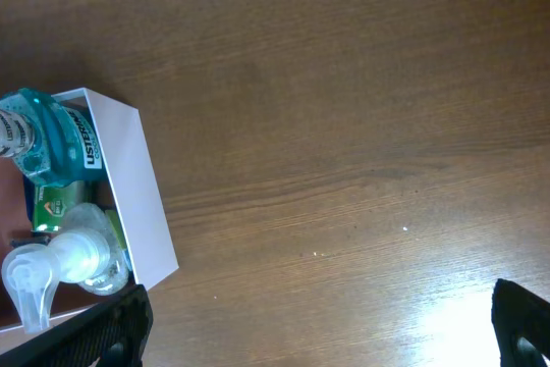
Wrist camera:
fingertips to the blue mouthwash bottle under 600 mm? Return a boolean.
true
